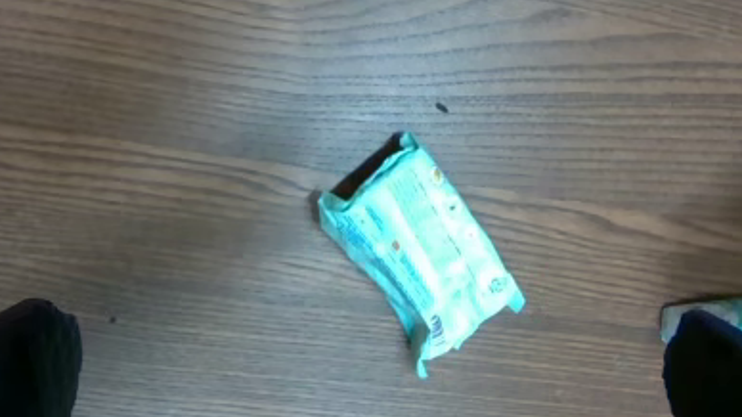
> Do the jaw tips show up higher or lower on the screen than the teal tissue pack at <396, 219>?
lower
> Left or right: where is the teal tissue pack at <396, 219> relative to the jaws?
right
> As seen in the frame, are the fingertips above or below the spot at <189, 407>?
above
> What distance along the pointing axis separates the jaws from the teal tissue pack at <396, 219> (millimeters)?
about 208 mm
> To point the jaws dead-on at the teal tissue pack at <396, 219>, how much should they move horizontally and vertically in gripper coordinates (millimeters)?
right 15 mm, then down 124 mm
